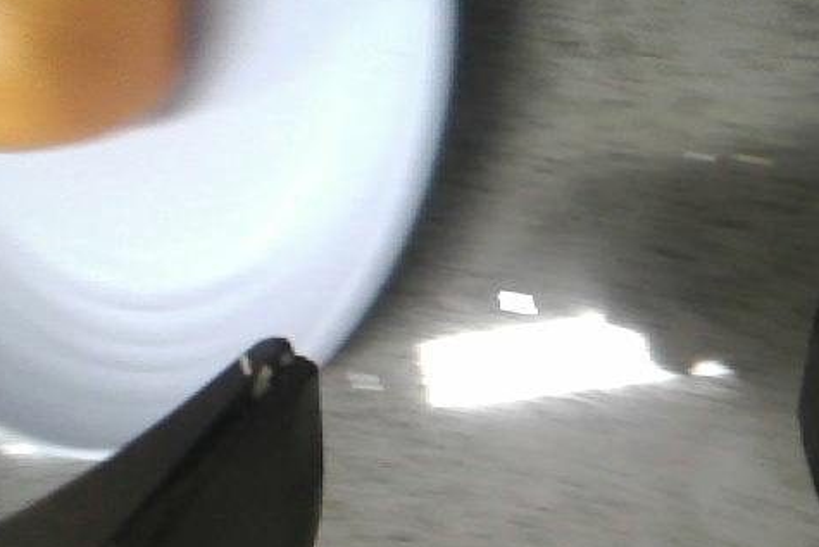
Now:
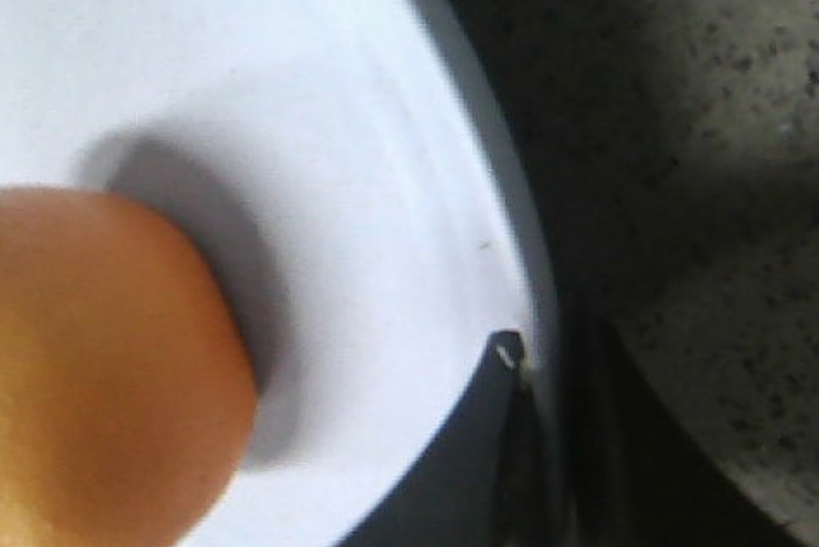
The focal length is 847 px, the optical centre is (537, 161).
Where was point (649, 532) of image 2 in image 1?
on the gripper
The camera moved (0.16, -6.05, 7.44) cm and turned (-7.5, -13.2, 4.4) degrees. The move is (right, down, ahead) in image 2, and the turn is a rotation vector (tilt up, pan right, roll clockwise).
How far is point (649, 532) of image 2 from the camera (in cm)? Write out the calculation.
Match in image 1: it moves with the camera, so can't triangulate
Depth ~ 6.8 cm
